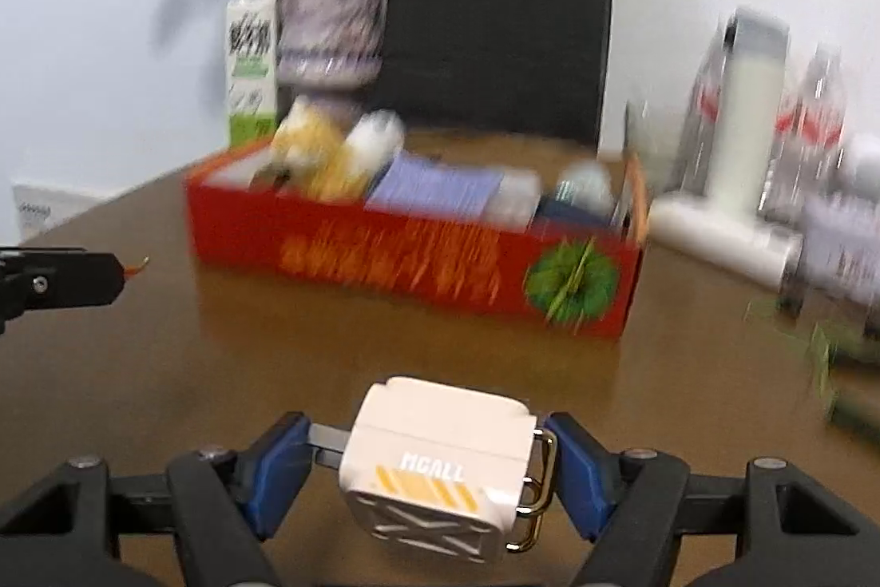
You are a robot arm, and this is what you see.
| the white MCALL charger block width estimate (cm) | 3.8 |
